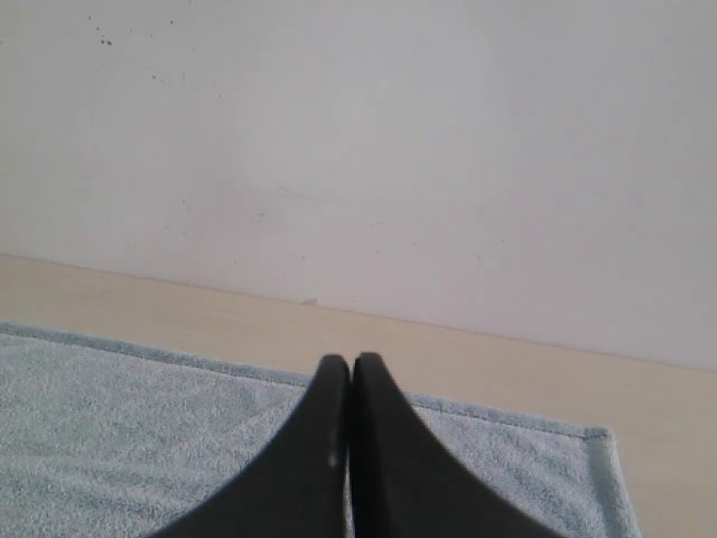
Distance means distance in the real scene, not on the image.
(1) Say how far the point at [351, 280] is from the point at [173, 231]. Round it.
Solution: 10in
(2) Say how far the point at [511, 451] is from the point at [447, 376]. Round it.
Solution: 5in
(3) Say how far the point at [346, 406] is from the point at [65, 517]. Round it.
Solution: 15in
(4) Compared with the point at [346, 406], is the point at [65, 517] farther from the camera? (yes/no)
Solution: yes
